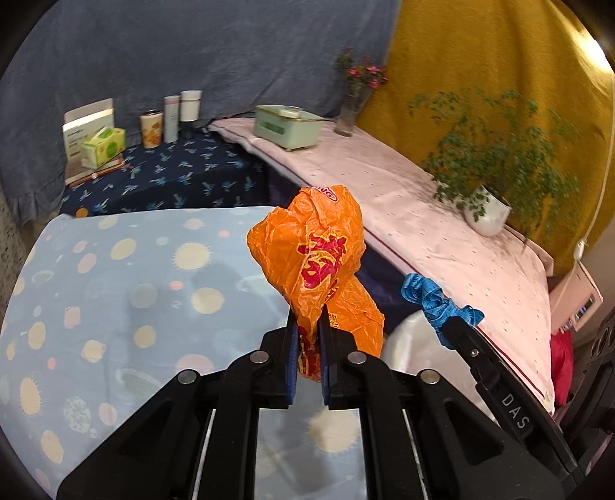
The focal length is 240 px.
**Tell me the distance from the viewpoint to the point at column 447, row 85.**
Around 66.6 cm

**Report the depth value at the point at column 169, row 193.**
Around 57.4 cm

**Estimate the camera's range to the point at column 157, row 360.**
Around 22.4 cm

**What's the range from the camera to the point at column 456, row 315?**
Around 14.0 cm

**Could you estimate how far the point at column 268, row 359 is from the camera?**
Around 7.4 cm

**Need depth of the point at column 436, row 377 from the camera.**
Around 6.1 cm

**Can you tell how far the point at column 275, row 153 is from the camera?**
Around 64.0 cm

